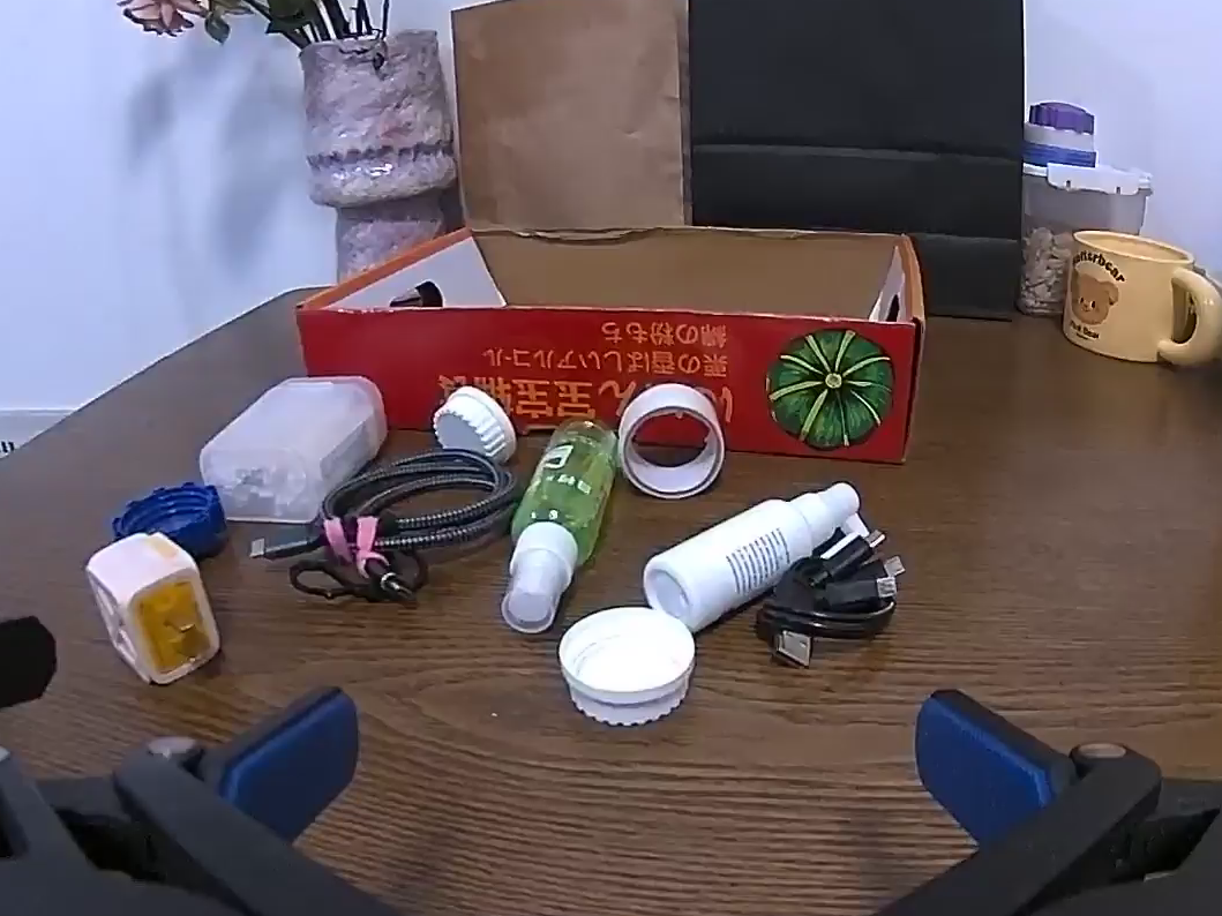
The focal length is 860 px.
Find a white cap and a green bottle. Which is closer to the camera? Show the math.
White cap: at (467, 422), depth ≈ 38.4 cm
Green bottle: at (564, 505), depth ≈ 31.6 cm
Comparison: 31.6 < 38.4
Closer: green bottle
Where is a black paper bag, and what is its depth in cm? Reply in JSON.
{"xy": [853, 31], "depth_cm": 54.8}
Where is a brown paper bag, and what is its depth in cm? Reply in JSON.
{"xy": [570, 83], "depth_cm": 64.9}
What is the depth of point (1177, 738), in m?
0.221
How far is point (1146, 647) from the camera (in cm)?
26.1
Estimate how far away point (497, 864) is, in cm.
20.2
